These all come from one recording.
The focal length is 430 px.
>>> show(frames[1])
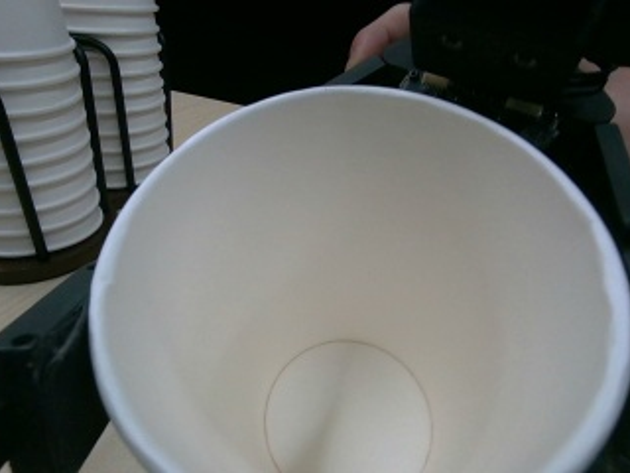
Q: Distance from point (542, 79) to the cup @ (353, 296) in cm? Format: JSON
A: {"answer_cm": 7.2}
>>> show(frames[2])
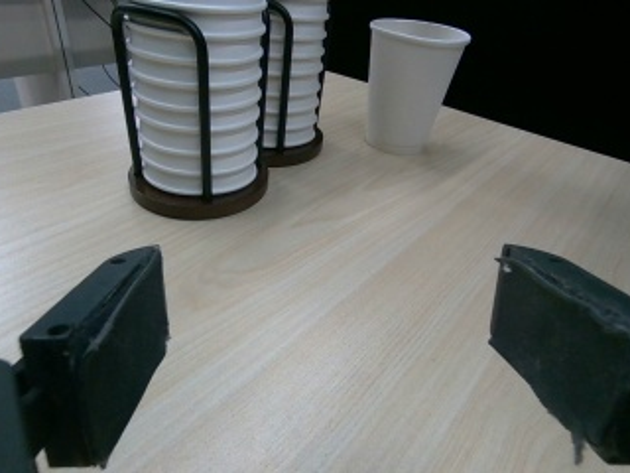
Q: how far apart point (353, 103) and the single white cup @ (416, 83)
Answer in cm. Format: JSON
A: {"answer_cm": 16.3}
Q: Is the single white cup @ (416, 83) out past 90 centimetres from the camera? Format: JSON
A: {"answer": false}
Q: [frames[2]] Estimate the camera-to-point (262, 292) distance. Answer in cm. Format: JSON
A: {"answer_cm": 24.5}
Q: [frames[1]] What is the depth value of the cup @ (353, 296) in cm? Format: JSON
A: {"answer_cm": 11.5}
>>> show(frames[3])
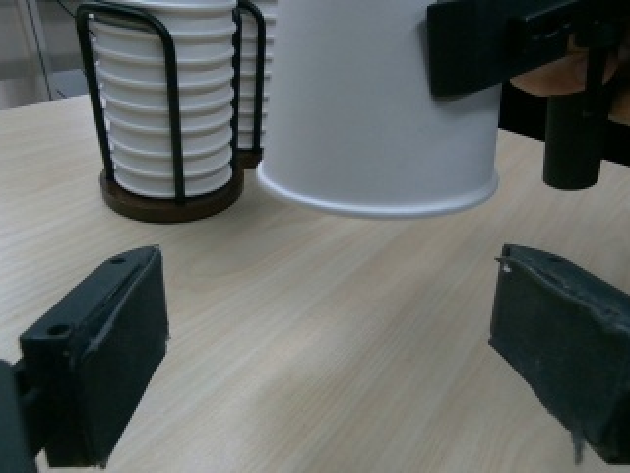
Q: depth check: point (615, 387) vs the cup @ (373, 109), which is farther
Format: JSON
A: {"answer": "cup @ (373, 109)"}
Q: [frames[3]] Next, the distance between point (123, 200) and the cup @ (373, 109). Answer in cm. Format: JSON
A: {"answer_cm": 21.8}
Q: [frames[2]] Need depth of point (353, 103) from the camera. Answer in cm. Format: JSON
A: {"answer_cm": 53.1}
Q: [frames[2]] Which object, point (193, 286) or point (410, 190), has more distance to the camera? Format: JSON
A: {"answer": "point (410, 190)"}
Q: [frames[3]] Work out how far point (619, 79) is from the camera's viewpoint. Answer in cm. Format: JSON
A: {"answer_cm": 17.3}
